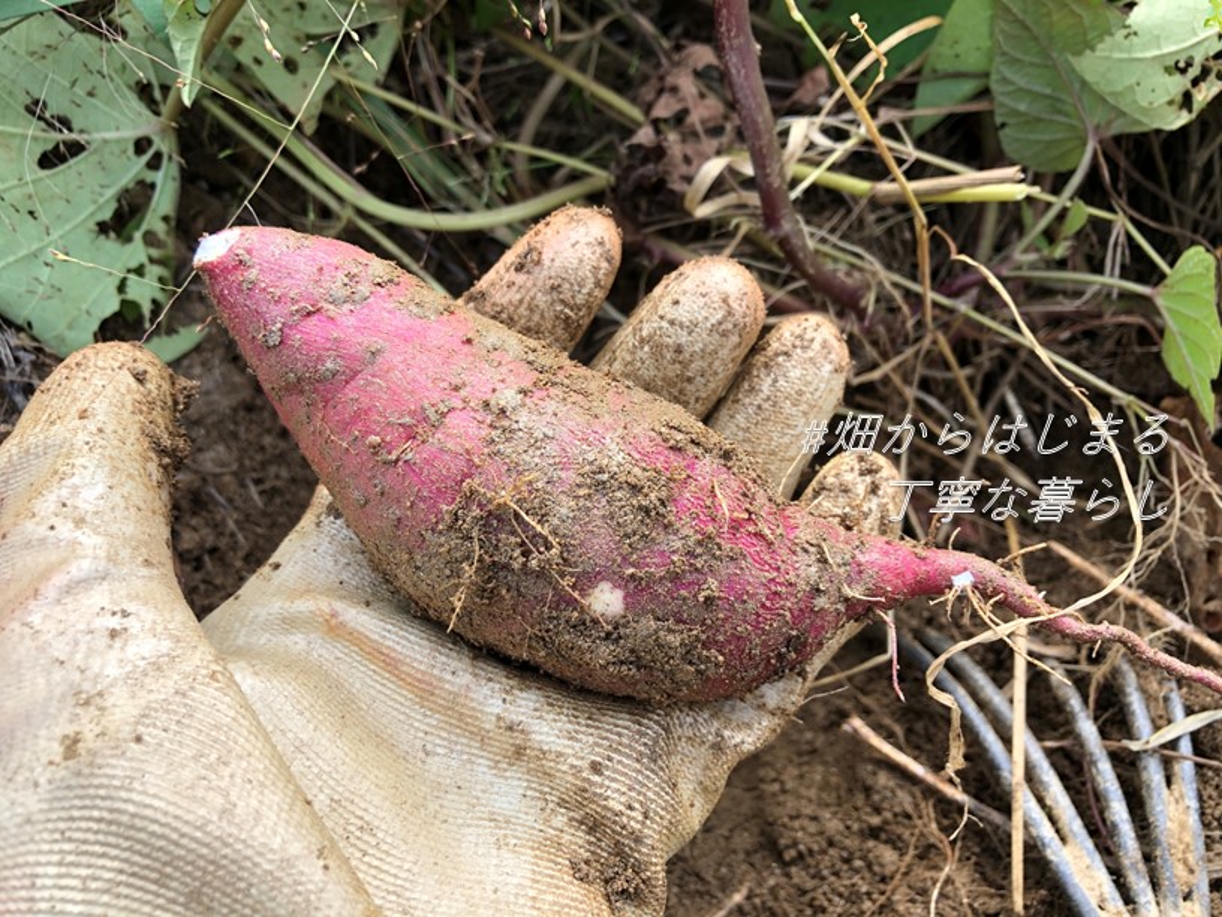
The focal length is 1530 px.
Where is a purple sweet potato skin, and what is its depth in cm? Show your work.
Pixel: (529, 484)
Opposite edges: (196, 264), (803, 660)
Apparent size = √((803 - 196)² + (660 - 264)²) = 725 px
True size ≈ 14.0 cm
Distance = focal length · true size / apparent size = 1530 · 14.0 / 725 = 29.5 cm
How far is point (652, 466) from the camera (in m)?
0.294
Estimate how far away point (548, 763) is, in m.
0.305
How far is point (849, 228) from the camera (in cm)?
39.7
